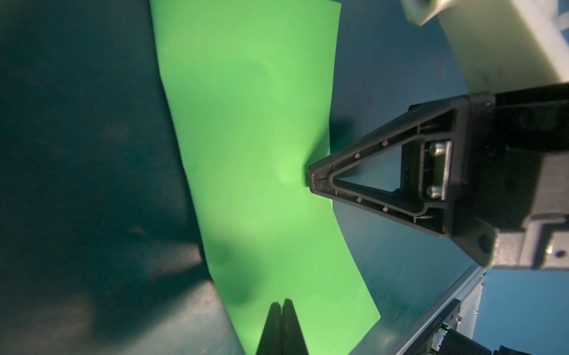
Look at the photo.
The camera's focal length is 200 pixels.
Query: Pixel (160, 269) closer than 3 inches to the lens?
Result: no
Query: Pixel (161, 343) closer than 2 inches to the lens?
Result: no
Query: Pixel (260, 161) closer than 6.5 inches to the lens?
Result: yes
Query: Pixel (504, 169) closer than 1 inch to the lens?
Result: no
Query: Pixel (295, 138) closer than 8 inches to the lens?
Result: yes
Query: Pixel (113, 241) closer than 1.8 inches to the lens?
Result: no
